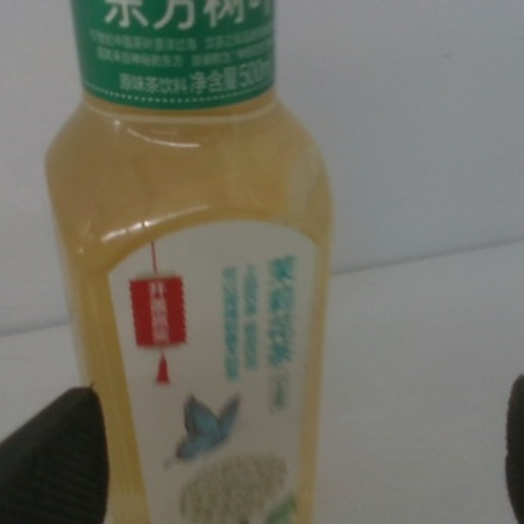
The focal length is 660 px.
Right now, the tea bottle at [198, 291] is 4 centimeters from the gripper tips.
